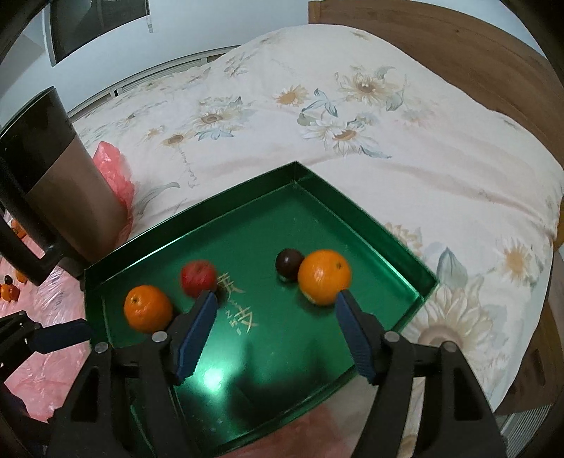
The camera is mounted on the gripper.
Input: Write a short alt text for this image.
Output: Robot-style gripper above a tray of round fruit beside flowered fabric.
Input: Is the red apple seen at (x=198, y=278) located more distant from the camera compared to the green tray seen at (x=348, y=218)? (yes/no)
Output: No
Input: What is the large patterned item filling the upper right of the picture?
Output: A white floral cloth or quilt
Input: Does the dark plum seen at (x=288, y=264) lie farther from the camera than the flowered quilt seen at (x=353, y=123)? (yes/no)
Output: No
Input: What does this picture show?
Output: A black gripper reaches over a green tray holding a few round, fruit-like items, with a floral cloth spread out behind it.
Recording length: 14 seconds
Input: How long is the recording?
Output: The recording is 14 seconds long.
